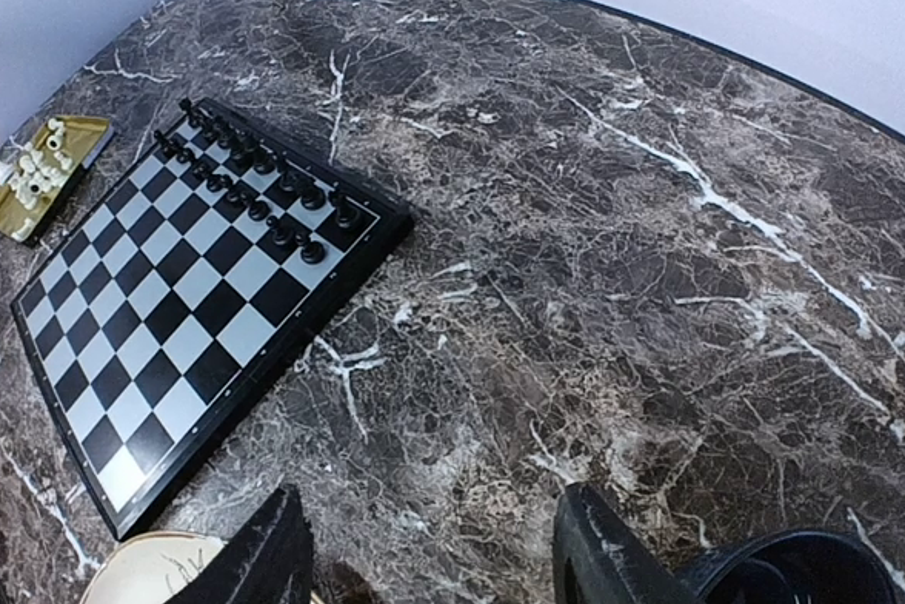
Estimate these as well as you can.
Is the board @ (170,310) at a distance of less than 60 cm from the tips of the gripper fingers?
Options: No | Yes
Yes
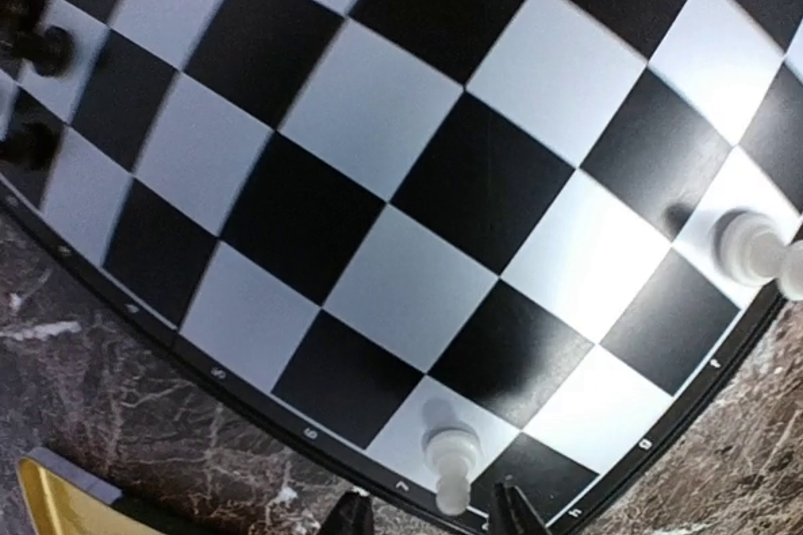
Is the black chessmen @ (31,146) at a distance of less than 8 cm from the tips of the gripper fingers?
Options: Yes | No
No
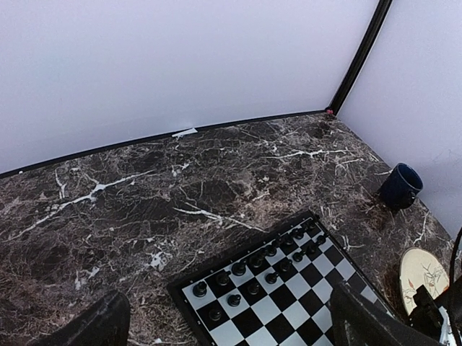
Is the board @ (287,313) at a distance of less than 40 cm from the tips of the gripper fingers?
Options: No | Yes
Yes
